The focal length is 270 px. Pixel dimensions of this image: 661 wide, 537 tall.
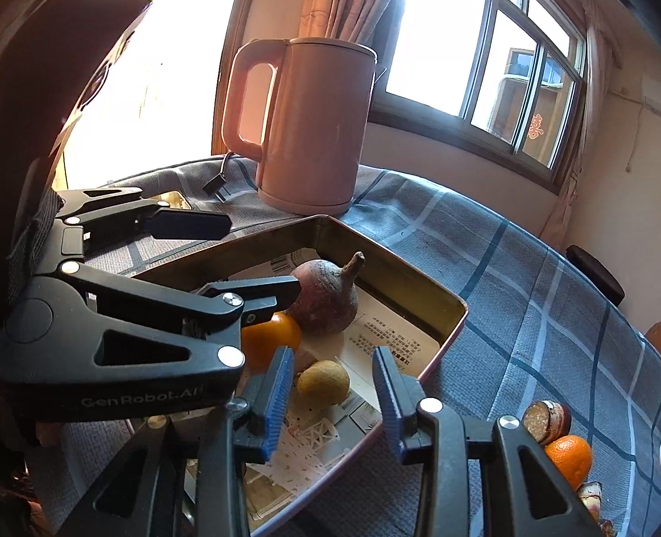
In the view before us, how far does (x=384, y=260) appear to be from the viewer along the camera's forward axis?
0.687 feet

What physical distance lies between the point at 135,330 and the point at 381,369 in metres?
0.085

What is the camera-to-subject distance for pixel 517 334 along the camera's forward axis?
22.3cm

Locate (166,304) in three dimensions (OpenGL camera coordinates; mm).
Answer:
(-52, -11, -74)

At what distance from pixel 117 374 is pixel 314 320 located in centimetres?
12.2

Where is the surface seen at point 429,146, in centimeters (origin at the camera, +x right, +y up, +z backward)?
(46.8, 58.7, -112.9)

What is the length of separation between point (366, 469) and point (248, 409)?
8.9 cm

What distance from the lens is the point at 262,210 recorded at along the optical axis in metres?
0.322

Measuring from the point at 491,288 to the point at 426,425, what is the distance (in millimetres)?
257

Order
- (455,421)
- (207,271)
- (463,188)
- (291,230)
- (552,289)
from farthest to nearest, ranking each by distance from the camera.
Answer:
(463,188)
(552,289)
(291,230)
(207,271)
(455,421)

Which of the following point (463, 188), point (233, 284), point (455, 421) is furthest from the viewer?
point (463, 188)

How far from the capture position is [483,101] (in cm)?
111.4

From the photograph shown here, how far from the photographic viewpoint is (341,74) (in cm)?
25.3

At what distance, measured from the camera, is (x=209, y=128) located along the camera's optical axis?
869mm

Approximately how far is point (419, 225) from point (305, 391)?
0.927ft

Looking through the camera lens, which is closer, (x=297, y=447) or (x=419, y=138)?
(x=297, y=447)

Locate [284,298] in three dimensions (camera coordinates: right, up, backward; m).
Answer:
(-0.022, -0.014, -0.128)

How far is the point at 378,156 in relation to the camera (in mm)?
1103

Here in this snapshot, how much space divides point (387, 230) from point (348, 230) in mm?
115

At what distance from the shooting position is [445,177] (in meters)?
1.258

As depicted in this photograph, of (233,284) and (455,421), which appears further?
(233,284)

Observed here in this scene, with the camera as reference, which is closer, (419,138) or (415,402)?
(415,402)

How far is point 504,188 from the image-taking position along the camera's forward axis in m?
1.404
